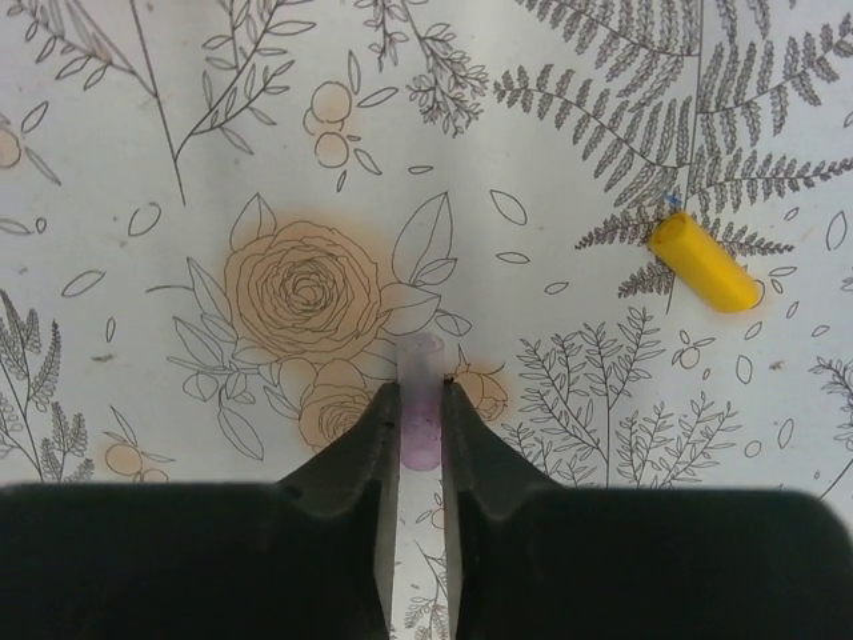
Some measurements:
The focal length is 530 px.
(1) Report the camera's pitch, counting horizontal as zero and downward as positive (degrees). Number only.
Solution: 67
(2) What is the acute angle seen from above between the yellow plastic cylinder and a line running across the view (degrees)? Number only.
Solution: 40
